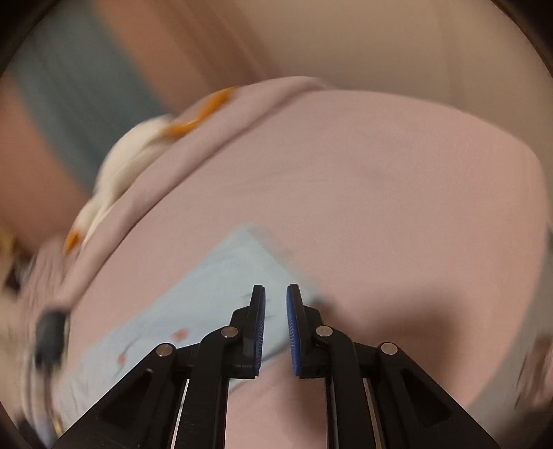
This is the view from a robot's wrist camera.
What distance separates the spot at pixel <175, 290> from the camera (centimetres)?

27.8 centimetres

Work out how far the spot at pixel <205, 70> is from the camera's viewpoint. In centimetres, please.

98.3 centimetres

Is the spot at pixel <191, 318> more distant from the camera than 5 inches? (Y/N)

Y

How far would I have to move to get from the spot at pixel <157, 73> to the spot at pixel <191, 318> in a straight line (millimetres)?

1391 millimetres

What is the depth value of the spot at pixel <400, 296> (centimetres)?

14.7 centimetres

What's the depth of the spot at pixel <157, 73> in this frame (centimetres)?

84.6 centimetres

